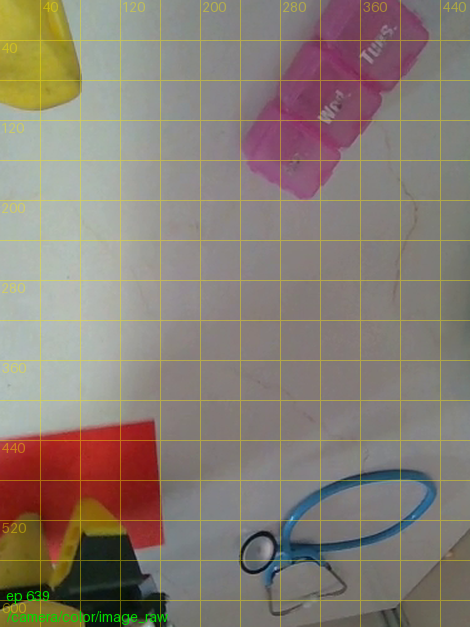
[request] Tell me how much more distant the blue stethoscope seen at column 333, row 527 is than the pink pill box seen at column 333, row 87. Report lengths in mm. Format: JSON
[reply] {"value_mm": 321}
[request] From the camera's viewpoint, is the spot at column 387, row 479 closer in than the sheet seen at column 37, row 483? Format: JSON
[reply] {"value": false}
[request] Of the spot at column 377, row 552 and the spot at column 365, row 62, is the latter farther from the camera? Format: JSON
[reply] {"value": false}
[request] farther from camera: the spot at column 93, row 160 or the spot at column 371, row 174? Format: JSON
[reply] {"value": "spot at column 371, row 174"}
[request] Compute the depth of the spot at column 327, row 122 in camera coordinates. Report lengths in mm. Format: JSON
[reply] {"value_mm": 223}
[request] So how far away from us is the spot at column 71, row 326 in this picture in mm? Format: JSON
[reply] {"value_mm": 288}
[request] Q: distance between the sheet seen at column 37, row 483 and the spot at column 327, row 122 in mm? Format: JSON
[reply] {"value_mm": 326}
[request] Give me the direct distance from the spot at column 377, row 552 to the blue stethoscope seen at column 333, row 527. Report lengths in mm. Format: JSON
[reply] {"value_mm": 126}
